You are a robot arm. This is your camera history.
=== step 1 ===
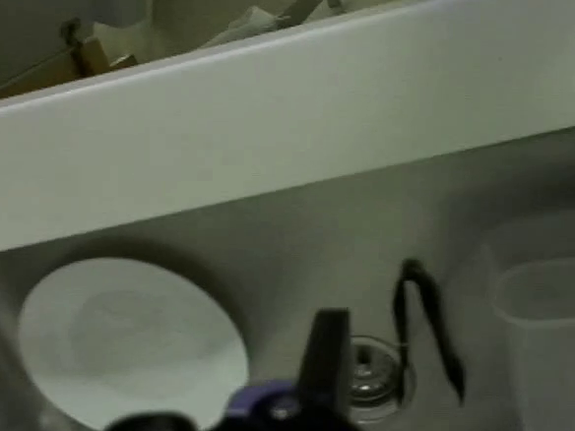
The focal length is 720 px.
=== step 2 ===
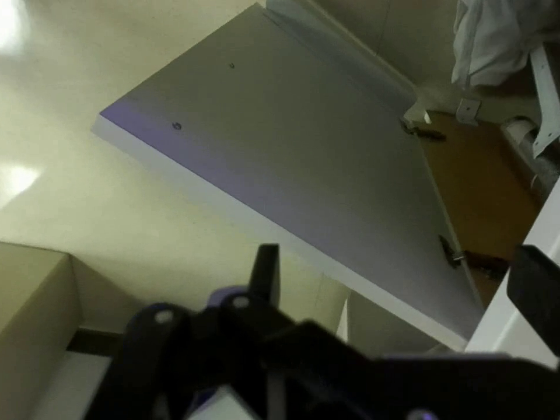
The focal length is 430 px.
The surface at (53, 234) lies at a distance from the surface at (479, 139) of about 1410 mm.
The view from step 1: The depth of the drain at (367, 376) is 756 mm.
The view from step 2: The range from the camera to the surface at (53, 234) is 1551 mm.
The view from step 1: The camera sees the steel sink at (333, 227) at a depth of 684 mm.
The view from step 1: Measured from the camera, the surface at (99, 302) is 753 mm away.
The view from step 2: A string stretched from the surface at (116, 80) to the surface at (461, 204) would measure 948 mm.
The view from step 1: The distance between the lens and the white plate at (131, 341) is 772 mm.
